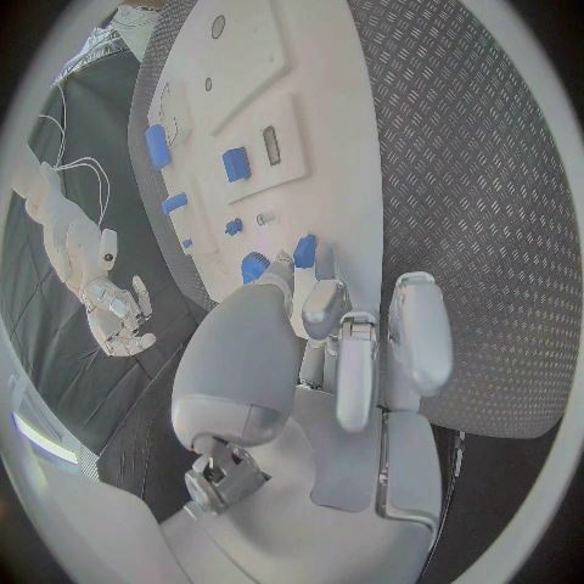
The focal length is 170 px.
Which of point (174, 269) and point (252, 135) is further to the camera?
point (174, 269)

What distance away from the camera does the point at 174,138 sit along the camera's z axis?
14.1cm

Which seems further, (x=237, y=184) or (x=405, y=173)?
(x=237, y=184)

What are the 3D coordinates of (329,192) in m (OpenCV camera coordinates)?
(0.026, -0.061, 0.113)

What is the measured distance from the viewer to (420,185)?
0.078 meters

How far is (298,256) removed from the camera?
131 millimetres

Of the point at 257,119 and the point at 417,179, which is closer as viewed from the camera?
the point at 417,179

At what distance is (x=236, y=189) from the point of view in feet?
0.500

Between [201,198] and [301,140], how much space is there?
0.574 ft

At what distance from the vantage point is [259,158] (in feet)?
0.390

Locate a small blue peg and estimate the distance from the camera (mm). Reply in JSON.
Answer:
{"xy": [305, 252], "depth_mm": 133}

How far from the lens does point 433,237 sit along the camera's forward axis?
87 millimetres

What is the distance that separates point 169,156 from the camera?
0.631ft

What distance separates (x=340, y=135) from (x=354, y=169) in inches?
0.82

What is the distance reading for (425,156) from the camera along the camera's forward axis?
68 millimetres

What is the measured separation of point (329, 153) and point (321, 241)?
2.31 inches

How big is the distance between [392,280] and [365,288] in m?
0.024

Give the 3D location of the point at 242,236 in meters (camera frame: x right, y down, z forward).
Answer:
(-0.065, -0.059, 0.198)
